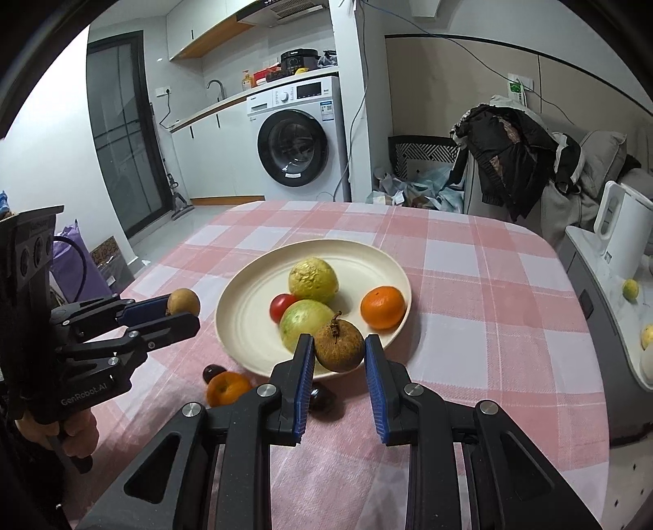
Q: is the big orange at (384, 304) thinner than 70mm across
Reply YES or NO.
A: YES
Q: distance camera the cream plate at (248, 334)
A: 237mm
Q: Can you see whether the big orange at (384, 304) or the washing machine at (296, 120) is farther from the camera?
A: The washing machine
